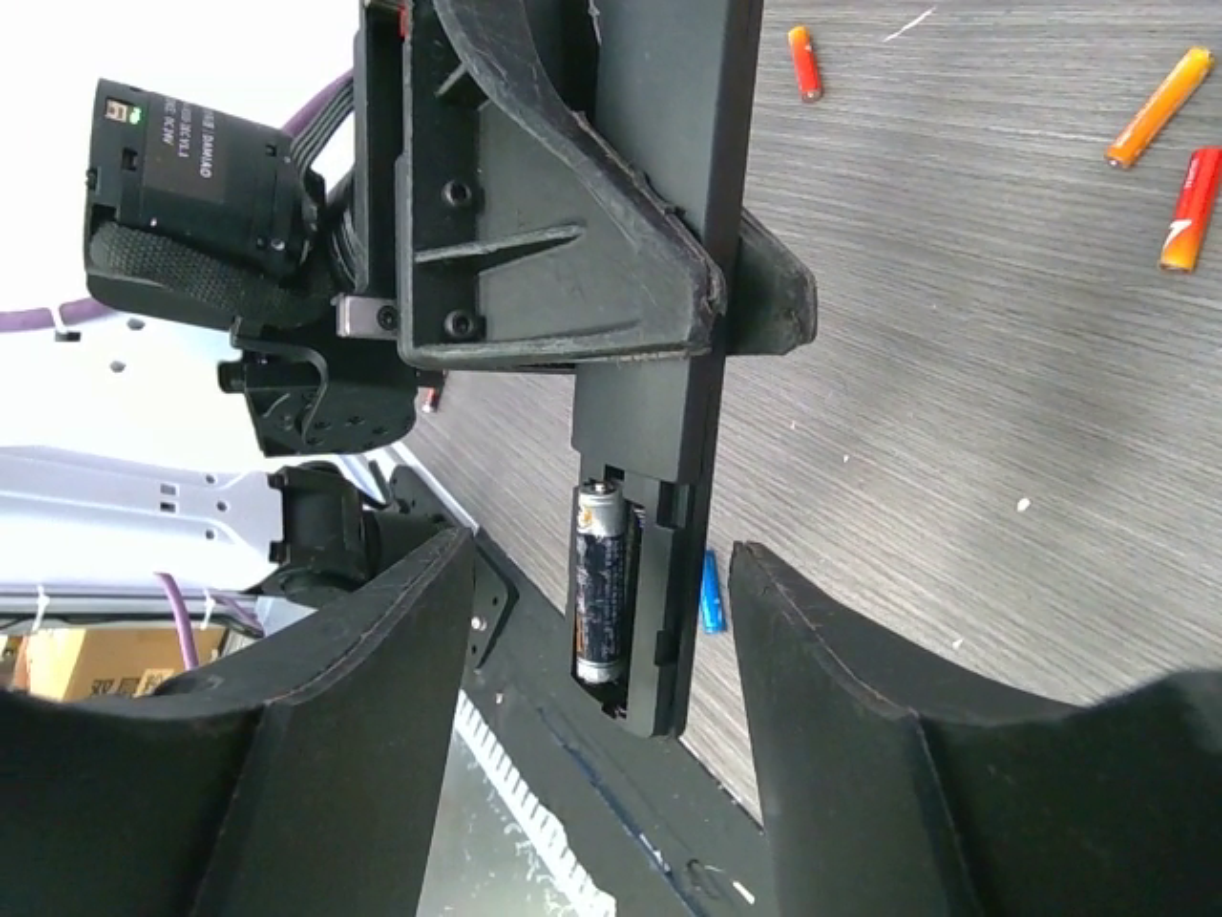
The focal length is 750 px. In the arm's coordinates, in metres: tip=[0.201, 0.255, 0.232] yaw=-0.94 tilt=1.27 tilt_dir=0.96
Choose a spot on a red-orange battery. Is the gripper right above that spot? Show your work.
Red-orange battery: at (1190, 209)
Going straight down, the gripper lands at: (613, 549)
Error right in the image: about 0.084 m
Error up in the image: about 0.132 m
Image right, in the arm's axes = (cos(yaw), sin(yaw)) = (cos(-0.94), sin(-0.94)) = (0.590, -0.808)
Image up, in the arm's axes = (-sin(yaw), cos(yaw)) = (0.808, 0.590)
Move = error right * image right + error up * image up = 0.084 * (0.590, -0.808) + 0.132 * (0.808, 0.590) = (0.156, 0.010) m
Goal = tip + move = (0.201, 0.255) + (0.156, 0.010) = (0.357, 0.265) m
Distance to move = sqrt(0.156^2 + 0.010^2) = 0.156 m
Lined up (within 0.02 m)? 0.156 >= 0.02, so no
